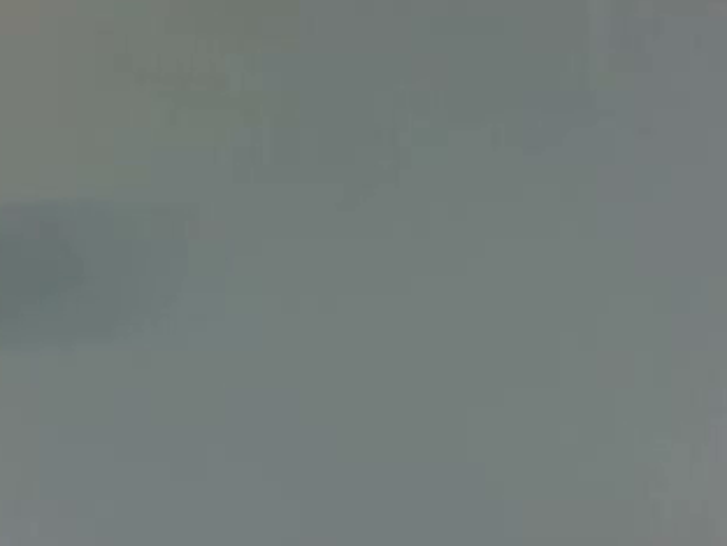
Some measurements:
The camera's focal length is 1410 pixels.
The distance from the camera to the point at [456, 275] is 54.3 centimeters.
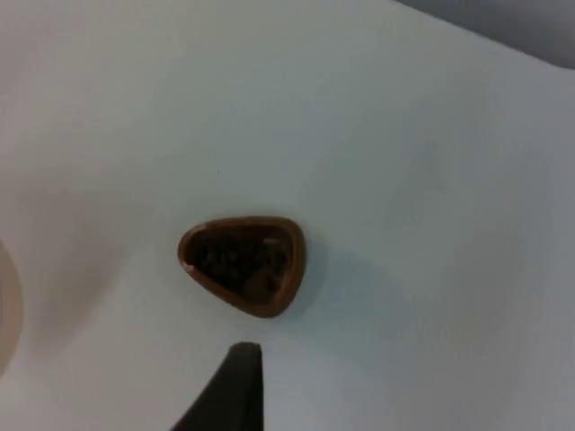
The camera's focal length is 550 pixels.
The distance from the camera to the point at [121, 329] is 41.0 centimeters.
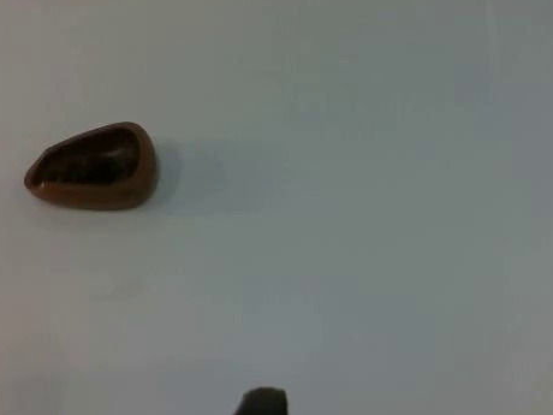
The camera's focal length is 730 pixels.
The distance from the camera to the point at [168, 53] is 67.5 centimeters.
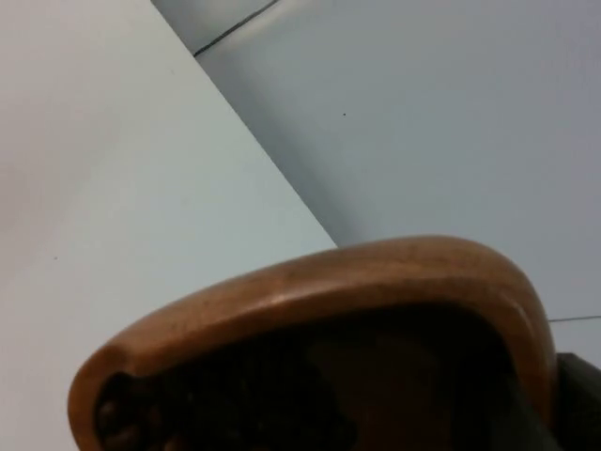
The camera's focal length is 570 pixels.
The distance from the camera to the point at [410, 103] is 48.1 centimeters.
